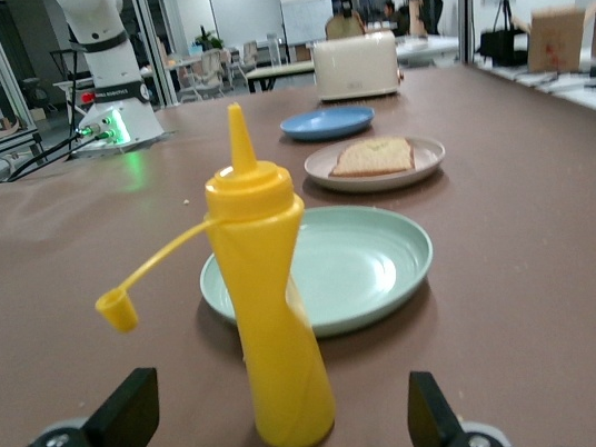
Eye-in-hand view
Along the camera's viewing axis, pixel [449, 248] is 39 centimeters out.
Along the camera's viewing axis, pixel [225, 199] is 17 centimeters out.
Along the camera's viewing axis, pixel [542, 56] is 121 centimeters out.
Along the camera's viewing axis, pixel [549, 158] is 56 centimeters out.
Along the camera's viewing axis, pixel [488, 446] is 10 centimeters out.
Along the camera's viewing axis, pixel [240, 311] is 19 centimeters out.
